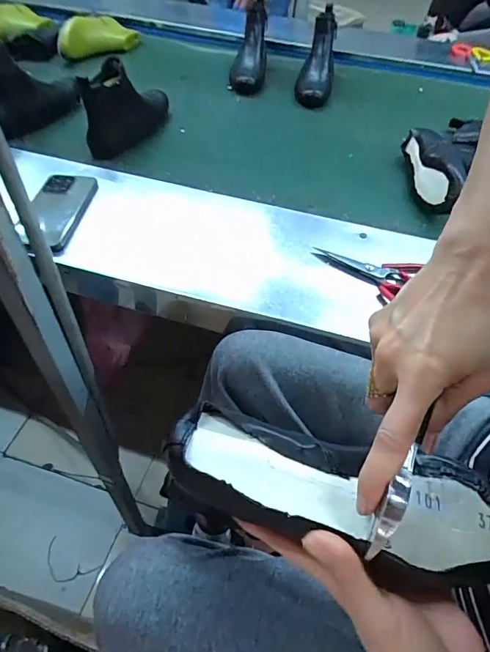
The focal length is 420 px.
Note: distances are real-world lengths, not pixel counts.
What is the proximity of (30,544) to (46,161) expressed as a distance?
91.1cm

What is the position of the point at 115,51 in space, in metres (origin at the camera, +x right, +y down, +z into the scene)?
(-0.343, -0.727, 1.115)

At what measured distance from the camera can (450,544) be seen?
0.26 m

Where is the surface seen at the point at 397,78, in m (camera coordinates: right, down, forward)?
(0.416, -0.675, 1.145)

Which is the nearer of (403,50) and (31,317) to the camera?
(31,317)

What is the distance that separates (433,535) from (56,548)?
1.06 metres

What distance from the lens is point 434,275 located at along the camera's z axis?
25.8 cm

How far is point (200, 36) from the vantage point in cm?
119.8

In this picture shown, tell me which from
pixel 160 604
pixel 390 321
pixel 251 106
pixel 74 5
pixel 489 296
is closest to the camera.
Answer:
pixel 489 296

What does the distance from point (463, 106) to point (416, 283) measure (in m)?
1.35

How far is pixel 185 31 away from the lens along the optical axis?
121.7 cm

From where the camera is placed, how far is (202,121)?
0.90 metres

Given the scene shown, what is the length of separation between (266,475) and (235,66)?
1.04 metres

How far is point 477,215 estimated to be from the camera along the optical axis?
0.26 m

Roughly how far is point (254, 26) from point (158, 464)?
44.88 inches

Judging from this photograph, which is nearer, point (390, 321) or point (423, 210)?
point (390, 321)

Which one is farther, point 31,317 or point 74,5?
point 74,5

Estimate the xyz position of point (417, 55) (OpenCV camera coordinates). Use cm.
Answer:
(47.8, -74.9, 116.5)

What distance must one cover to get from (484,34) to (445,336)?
143.1cm

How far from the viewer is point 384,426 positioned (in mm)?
236

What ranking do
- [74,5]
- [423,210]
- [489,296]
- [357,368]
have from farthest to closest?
1. [74,5]
2. [423,210]
3. [357,368]
4. [489,296]

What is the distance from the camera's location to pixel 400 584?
248 mm

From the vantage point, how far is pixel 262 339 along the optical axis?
0.51m
